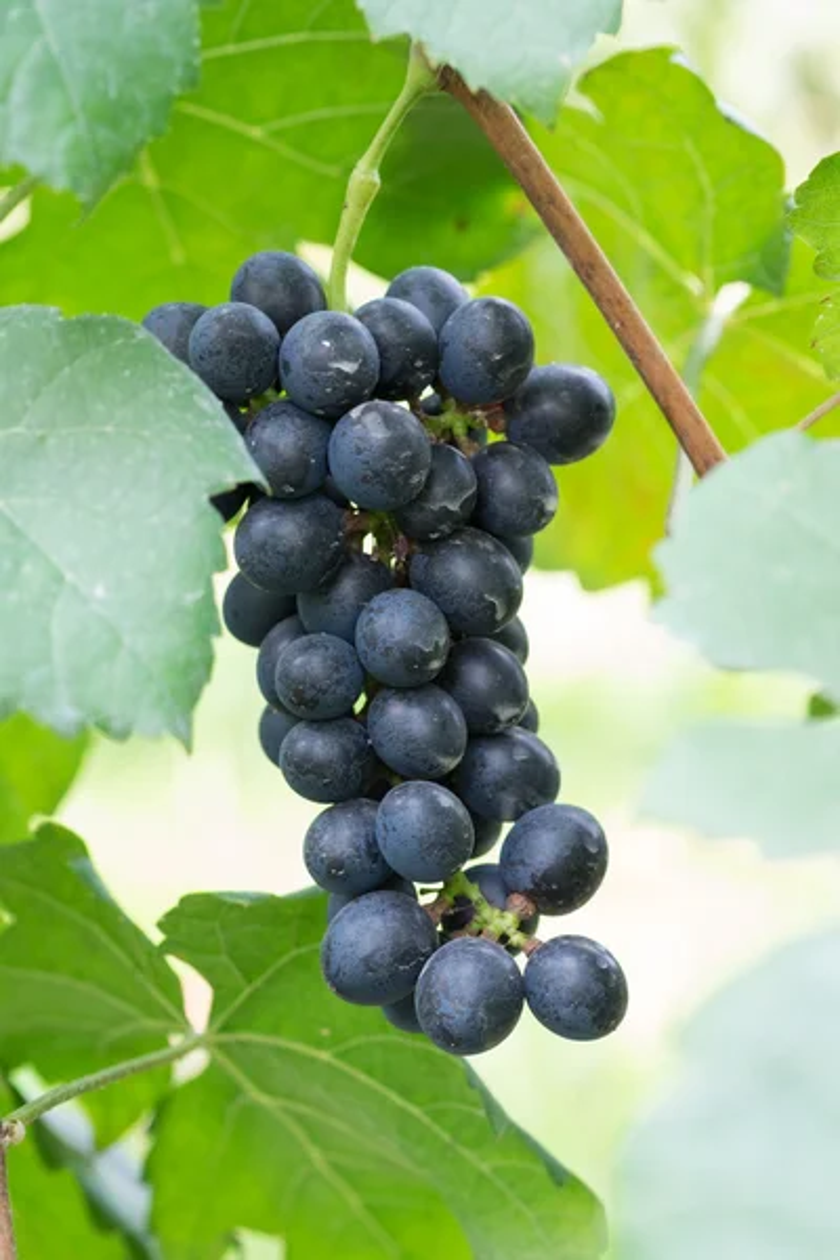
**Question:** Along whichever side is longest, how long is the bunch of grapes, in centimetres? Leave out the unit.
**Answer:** 12.1

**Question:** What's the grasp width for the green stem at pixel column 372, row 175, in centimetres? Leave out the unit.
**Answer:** 0.4

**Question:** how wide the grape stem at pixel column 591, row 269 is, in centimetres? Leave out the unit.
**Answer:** 0.5

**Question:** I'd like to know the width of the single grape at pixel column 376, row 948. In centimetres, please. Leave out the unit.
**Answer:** 1.7

